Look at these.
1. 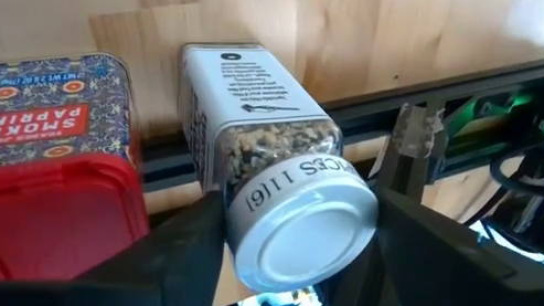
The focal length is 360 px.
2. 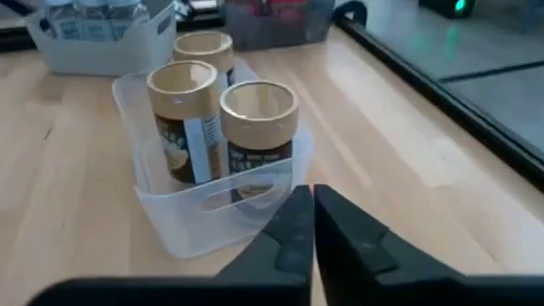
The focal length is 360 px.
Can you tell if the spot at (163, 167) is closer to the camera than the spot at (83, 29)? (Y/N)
Y
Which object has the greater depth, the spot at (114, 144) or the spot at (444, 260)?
the spot at (114, 144)
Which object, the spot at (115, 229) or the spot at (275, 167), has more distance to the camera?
the spot at (115, 229)
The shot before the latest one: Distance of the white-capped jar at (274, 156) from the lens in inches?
4.1 inches
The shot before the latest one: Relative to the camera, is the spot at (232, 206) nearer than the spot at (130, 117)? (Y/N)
Y
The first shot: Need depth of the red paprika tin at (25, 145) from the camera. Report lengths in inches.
4.3 inches
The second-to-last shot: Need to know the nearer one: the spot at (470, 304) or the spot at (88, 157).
the spot at (470, 304)
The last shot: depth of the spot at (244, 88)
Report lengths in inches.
11.0 inches
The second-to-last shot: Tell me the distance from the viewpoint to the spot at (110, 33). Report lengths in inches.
6.2 inches
